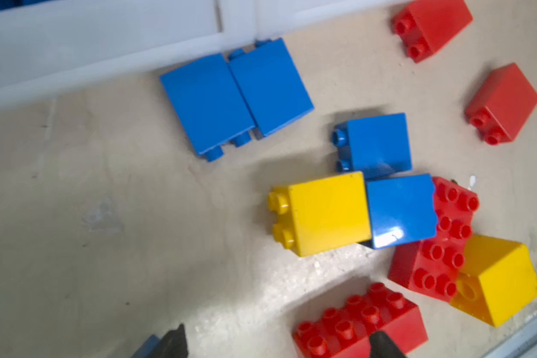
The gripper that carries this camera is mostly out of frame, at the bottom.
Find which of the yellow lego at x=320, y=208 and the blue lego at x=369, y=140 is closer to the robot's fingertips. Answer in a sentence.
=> Of the yellow lego at x=320, y=208 and the blue lego at x=369, y=140, the one the claw is nearest to is the yellow lego.
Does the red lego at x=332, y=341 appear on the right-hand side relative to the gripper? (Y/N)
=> Y.
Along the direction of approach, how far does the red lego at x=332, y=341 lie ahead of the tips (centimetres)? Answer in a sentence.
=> The remaining forward travel before the fingers are even with the red lego at x=332, y=341 is 3.7 centimeters.
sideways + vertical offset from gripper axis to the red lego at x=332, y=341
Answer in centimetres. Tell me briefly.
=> You'd move 2.7 centimeters right and 4.5 centimeters down.
